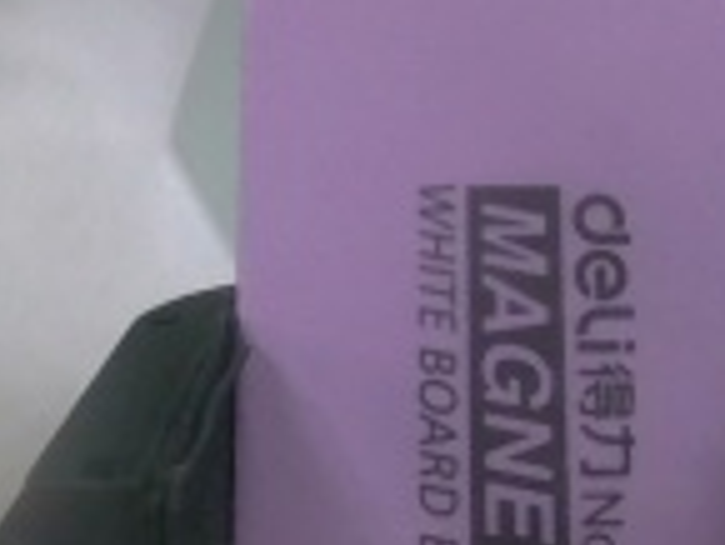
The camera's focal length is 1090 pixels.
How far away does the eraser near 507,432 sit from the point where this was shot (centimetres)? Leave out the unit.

8.9

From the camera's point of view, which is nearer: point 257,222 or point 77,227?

point 257,222

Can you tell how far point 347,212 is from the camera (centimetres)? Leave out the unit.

9.4

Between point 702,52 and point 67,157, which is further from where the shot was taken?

point 67,157

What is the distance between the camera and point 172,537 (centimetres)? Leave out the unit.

7.3

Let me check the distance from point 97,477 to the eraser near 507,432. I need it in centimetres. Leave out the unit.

3.4

